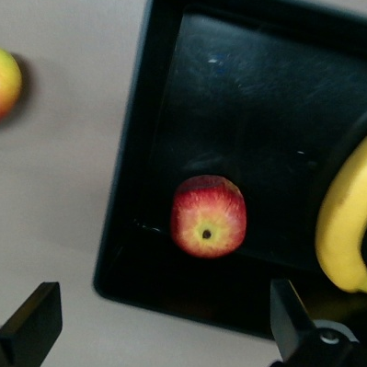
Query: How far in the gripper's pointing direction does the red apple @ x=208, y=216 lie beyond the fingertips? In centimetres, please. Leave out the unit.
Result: 12.3
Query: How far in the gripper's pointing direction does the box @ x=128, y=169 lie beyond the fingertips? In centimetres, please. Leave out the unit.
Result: 10.9
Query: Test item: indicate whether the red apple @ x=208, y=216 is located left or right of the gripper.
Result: right
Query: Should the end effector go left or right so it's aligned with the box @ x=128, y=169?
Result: left
